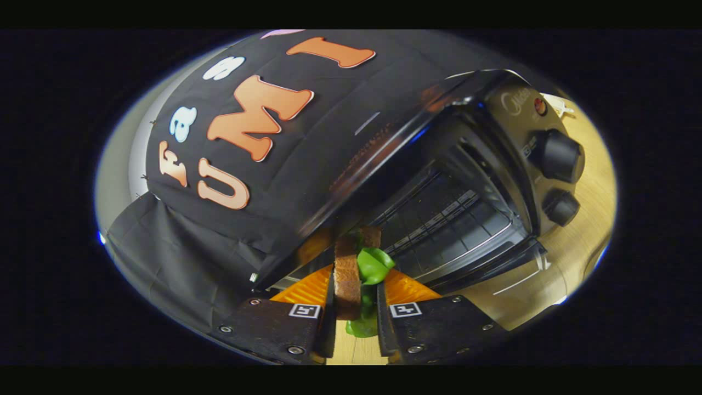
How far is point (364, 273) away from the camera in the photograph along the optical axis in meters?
0.110

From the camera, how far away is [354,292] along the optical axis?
99 mm

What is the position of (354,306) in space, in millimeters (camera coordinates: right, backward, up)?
(-1, -96, -74)

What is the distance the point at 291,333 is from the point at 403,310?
0.051 m

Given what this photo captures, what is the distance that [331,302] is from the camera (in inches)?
3.42

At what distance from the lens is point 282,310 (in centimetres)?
6.6

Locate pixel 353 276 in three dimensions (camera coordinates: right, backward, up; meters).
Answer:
(-0.002, -0.106, -0.052)

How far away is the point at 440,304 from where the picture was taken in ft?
0.224

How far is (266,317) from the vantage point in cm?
5.8

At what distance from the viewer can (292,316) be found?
0.205ft

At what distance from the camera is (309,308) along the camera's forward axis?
0.233ft

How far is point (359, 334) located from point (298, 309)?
0.219 ft
